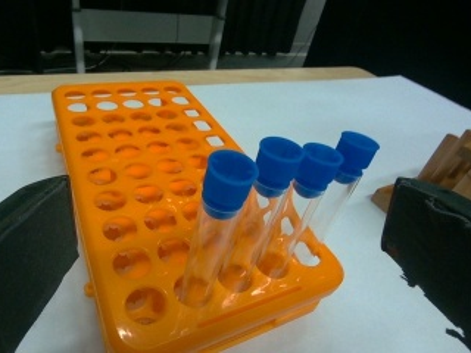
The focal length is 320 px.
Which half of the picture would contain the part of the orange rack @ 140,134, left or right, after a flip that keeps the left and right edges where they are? left
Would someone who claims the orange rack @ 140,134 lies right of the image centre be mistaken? yes
